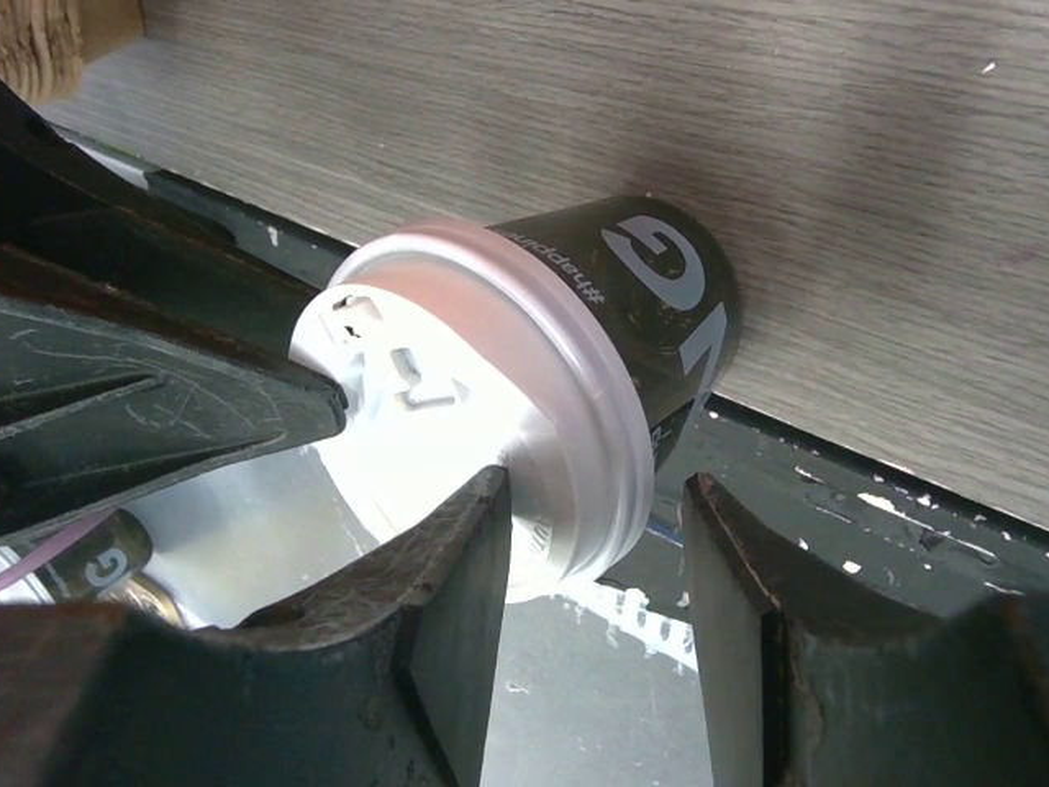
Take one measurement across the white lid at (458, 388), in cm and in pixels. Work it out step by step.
True span ≈ 7.8 cm
Edges: (371, 242), (572, 577)
Span in the image = √((572 − 371)² + (577 − 242)²) = 391 px
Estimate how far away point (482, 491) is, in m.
0.129
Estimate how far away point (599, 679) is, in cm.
34.1
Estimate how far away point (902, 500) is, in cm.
21.2
